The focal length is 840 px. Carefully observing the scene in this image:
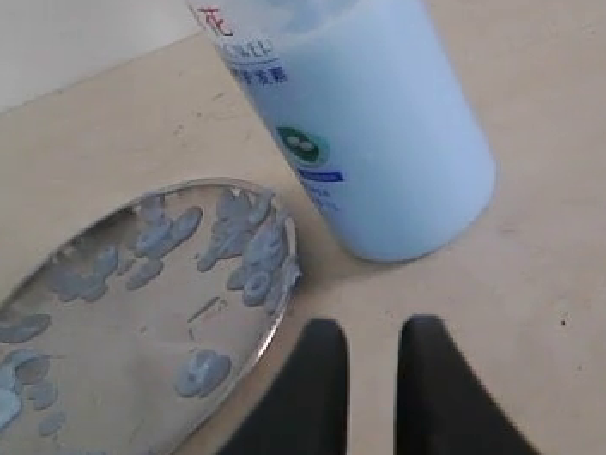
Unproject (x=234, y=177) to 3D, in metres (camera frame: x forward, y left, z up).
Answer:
(0.512, 0.041, 0.030)

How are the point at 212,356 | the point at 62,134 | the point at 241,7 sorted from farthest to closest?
the point at 62,134 → the point at 212,356 → the point at 241,7

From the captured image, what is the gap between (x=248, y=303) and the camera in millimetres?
417

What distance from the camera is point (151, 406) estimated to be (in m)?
0.40

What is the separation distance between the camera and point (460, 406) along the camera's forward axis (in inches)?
3.49

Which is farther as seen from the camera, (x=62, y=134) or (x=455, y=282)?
(x=62, y=134)

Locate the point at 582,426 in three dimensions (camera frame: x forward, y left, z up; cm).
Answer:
(28.5, -9.4, -6.7)

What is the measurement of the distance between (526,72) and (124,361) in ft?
0.84

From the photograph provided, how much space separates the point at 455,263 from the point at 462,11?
22.3 cm

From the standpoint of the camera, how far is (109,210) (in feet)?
1.82

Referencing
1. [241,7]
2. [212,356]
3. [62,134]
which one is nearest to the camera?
[241,7]

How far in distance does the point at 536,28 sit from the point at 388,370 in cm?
23.4

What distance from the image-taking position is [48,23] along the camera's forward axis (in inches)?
27.85

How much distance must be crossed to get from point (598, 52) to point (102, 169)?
34.8 cm

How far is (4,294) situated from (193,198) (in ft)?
0.45

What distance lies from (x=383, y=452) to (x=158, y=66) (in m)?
0.46

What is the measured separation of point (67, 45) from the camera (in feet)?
2.37

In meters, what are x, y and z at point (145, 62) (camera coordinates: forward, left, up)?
(0.714, 0.132, 0.138)

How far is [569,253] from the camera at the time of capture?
0.34 m

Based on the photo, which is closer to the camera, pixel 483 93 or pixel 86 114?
pixel 483 93

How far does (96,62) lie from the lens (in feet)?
2.41

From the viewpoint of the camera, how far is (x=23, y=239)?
0.58 m

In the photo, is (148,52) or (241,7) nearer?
(241,7)
